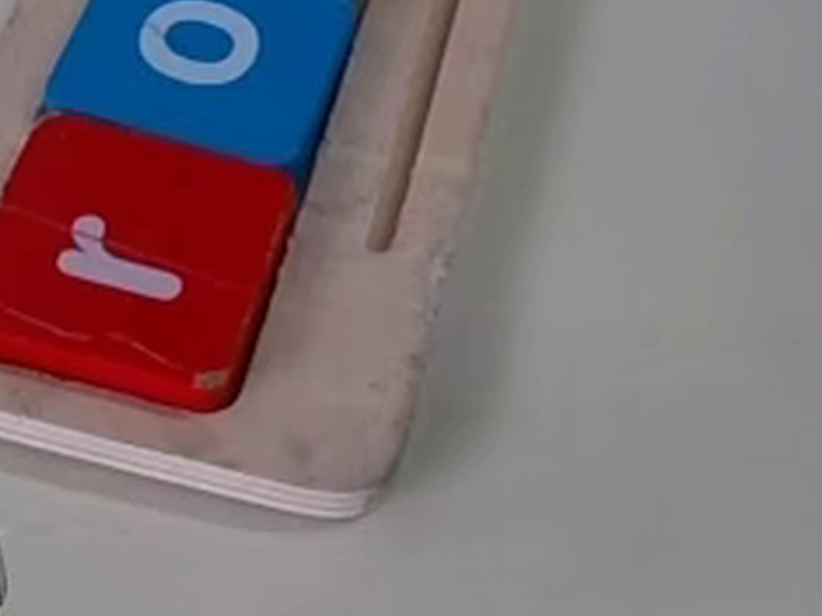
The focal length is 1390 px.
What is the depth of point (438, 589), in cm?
14.6
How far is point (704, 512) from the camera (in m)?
0.15
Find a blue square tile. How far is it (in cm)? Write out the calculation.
Location: (201, 43)
Edge pixels: (86, 17), (337, 81)
Apparent span = √((337 - 86)² + (81 - 17)²) = 259 px
True span ≈ 3.1 cm
Depth = focal length · true span / apparent span = 1390 · 3.1 / 259 = 16.6 cm
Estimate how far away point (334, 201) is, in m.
0.16
